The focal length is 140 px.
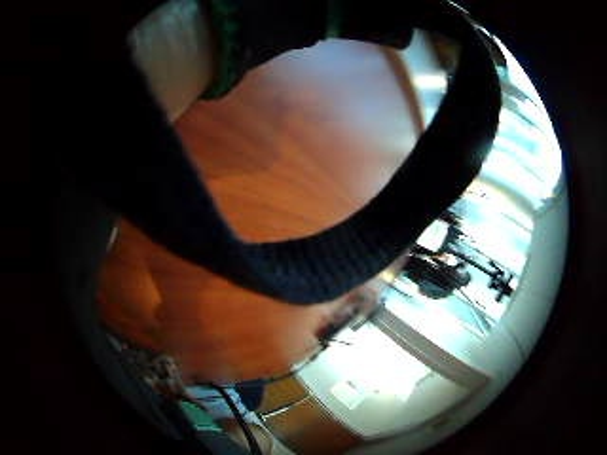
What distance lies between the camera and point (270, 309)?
3.50 inches

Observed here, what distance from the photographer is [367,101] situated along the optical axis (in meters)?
0.08

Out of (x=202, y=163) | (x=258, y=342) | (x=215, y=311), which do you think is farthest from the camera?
(x=258, y=342)

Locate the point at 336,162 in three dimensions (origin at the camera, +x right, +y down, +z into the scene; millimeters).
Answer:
(17, -34, 80)

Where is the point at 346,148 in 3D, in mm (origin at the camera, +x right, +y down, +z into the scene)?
(23, -43, 81)

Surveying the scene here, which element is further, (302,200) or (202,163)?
(302,200)

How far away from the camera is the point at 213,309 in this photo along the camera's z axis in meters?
0.06

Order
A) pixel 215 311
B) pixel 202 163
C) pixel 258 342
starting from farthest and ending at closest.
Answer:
pixel 258 342 → pixel 215 311 → pixel 202 163

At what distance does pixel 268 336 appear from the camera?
3.93 inches

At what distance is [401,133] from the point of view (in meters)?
0.11

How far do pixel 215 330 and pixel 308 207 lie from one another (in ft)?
0.32

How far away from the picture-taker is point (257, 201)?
60 mm

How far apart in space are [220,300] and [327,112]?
0.12 meters

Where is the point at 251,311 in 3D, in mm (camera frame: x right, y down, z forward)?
(-36, 59, 78)

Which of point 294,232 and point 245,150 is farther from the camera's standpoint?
point 294,232

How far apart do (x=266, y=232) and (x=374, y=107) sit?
0.378 ft

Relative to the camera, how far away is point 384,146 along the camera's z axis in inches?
4.07

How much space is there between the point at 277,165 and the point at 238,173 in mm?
18

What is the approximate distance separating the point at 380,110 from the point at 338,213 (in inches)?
3.53

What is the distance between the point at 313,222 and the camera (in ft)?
0.28

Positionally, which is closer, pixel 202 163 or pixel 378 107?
pixel 202 163

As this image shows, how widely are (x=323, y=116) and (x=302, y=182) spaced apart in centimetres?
3.8

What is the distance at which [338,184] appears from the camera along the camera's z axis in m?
0.09
